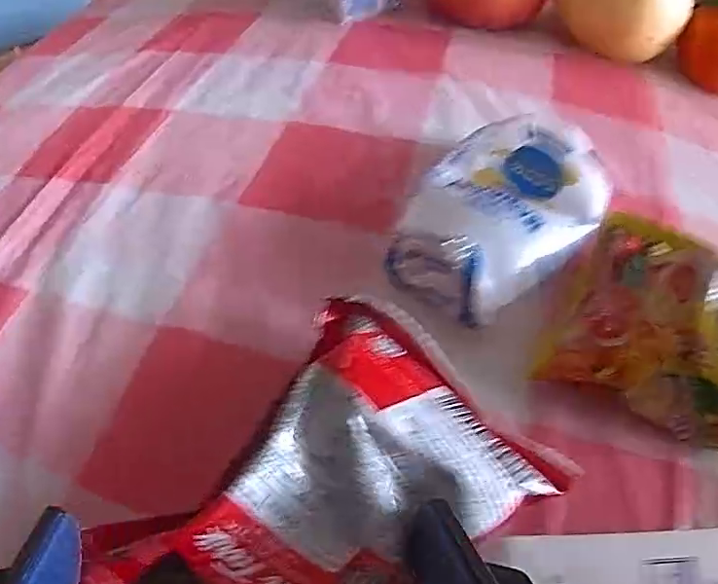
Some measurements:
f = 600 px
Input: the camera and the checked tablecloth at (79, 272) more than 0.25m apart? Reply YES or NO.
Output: NO
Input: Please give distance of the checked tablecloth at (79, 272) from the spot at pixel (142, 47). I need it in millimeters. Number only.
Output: 180
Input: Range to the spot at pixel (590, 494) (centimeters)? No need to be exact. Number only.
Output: 14
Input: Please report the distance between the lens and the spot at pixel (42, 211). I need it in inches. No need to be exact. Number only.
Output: 8
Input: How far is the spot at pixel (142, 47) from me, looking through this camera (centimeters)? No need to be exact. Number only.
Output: 31
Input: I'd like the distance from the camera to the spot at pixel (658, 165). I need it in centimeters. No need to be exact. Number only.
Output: 24
